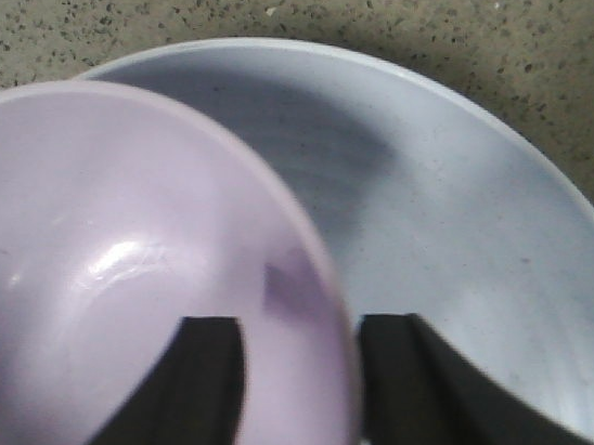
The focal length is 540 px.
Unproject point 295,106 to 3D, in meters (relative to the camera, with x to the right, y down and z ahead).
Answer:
(0.000, -0.034, 0.156)

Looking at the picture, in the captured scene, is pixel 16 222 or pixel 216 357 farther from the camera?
pixel 16 222

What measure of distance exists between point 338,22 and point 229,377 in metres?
0.13

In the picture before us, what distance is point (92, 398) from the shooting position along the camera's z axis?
0.521 ft

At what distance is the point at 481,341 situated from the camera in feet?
0.51

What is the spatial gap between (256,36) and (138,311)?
9.7 cm

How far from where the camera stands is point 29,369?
0.532 feet

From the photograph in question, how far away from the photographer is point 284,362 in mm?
136

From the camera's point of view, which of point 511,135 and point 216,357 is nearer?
point 216,357

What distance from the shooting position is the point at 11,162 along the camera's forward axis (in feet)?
0.46

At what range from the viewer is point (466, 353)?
0.15 m

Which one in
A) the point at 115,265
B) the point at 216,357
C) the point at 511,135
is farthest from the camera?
the point at 115,265

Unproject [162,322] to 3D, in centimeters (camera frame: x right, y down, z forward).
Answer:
(-3.9, 2.9, 15.7)

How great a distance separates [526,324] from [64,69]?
0.565 ft

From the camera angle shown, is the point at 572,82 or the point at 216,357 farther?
the point at 572,82

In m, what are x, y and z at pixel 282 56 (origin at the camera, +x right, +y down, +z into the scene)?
(-0.004, -0.046, 0.149)

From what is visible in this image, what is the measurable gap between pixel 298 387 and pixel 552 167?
3.26 inches

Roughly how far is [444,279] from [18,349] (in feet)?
0.42

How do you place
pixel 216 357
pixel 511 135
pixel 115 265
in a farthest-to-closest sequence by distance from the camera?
pixel 115 265, pixel 511 135, pixel 216 357

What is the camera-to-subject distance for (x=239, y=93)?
157mm

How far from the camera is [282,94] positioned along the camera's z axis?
0.508 ft

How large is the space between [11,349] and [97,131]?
0.246 feet

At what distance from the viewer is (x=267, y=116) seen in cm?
16.0
